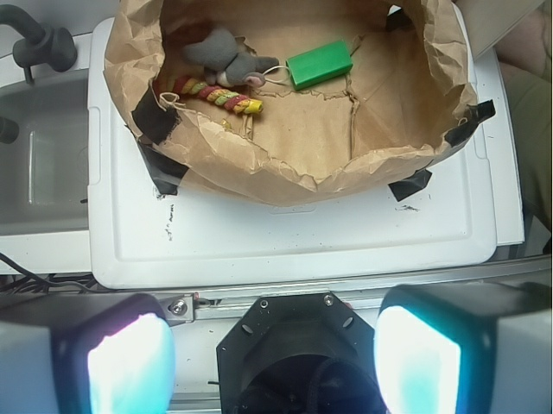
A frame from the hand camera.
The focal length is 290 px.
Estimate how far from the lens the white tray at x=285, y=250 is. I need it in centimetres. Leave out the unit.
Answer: 27.5
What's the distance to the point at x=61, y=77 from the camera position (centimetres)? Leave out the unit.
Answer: 29.1
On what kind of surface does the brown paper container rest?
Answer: A flat white panel
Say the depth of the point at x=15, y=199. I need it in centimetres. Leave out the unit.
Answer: 28.6
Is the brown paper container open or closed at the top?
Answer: Open
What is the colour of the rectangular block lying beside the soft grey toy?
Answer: Green
